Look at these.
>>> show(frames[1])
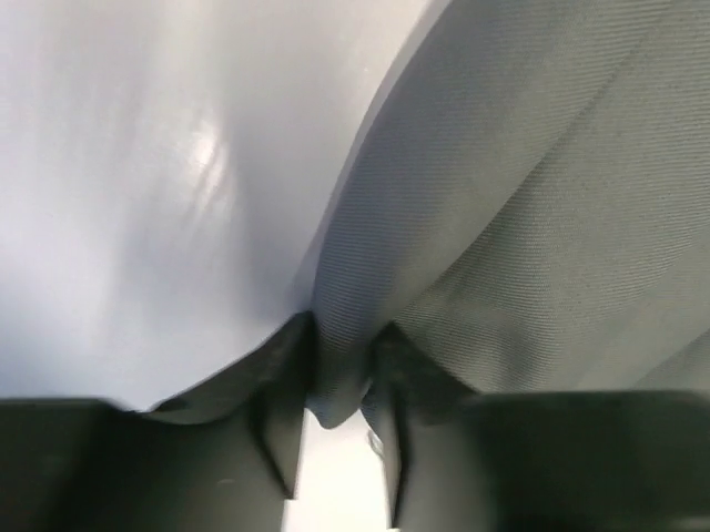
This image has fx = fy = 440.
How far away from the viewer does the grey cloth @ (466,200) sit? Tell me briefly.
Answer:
About 119 millimeters.
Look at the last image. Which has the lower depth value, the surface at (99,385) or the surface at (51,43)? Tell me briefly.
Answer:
That would be the surface at (51,43).
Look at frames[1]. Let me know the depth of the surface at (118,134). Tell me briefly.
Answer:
It's 106 millimeters away.
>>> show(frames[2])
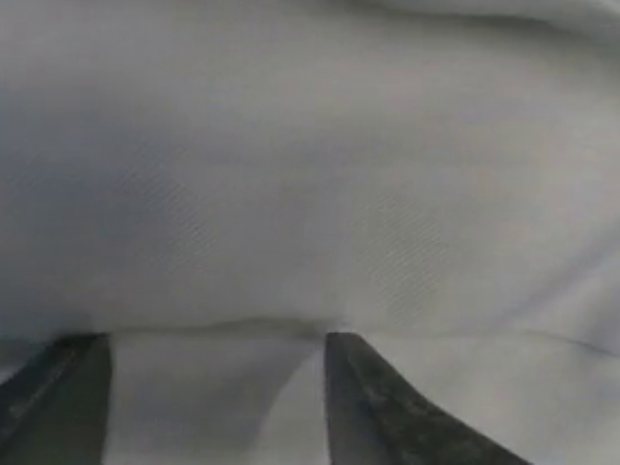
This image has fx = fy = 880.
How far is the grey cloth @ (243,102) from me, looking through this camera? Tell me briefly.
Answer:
Close to 134 millimeters.
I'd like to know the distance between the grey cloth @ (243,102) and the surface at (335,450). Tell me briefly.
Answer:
I'd say 55 millimeters.
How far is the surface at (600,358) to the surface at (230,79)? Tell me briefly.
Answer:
It's about 99 millimeters.
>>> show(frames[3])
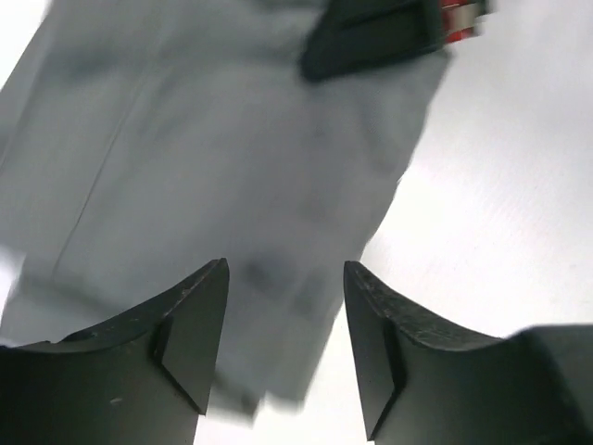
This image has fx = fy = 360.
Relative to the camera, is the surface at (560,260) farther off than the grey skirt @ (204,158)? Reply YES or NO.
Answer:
YES
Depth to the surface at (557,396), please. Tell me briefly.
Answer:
About 33 millimeters.
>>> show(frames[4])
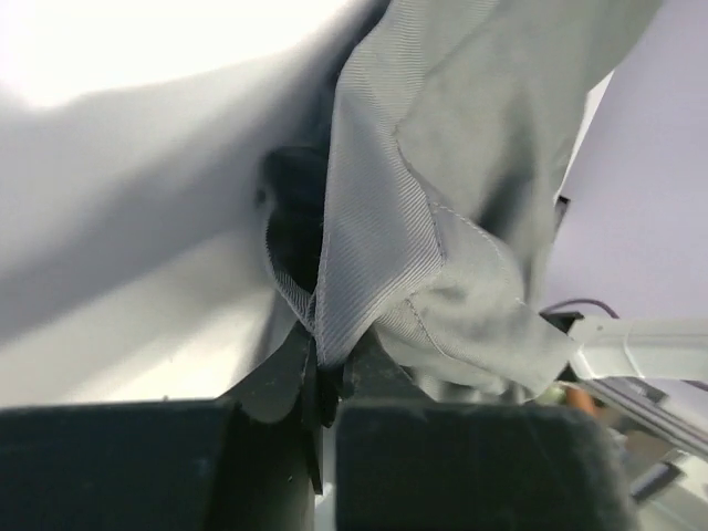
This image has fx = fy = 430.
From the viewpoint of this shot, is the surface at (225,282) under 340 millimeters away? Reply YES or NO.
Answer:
YES
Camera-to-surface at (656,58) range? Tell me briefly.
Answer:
Roughly 600 millimeters from the viewpoint.
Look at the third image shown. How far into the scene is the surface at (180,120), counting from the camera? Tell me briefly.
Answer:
That's 220 millimeters.
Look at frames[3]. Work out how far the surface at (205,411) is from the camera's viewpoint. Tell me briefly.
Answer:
Around 118 millimeters.
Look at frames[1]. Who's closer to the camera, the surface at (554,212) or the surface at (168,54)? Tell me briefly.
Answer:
The surface at (168,54), it seems.
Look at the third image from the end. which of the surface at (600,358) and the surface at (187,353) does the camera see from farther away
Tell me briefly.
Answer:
The surface at (600,358) is the farther one.
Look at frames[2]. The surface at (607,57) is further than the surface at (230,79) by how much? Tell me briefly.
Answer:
by 24 millimeters
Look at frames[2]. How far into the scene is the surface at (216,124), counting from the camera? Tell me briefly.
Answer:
Around 133 millimeters.
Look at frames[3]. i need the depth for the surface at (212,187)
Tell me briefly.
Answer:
That's 221 millimeters.
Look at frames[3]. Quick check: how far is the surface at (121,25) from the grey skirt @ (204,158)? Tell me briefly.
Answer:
About 90 millimeters apart.
